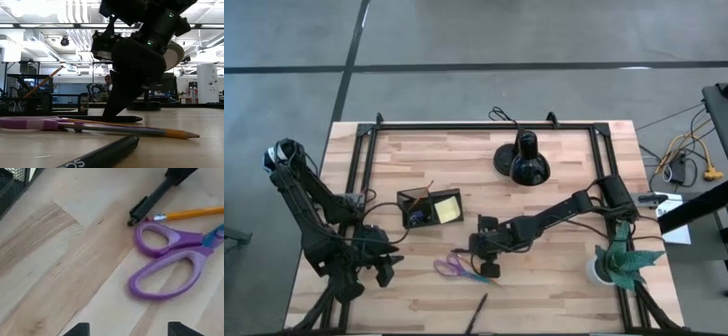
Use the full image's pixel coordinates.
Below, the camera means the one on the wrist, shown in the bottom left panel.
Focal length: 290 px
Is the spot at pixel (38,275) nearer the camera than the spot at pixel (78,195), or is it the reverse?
Looks like the spot at pixel (38,275).
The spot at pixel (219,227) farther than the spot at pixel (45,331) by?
I'd say 3.8 inches.
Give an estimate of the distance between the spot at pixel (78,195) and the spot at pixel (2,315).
The distance is about 5.2 inches.
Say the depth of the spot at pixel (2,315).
Depth: 8.5 inches.
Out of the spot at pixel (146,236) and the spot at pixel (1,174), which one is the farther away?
I think the spot at pixel (146,236).
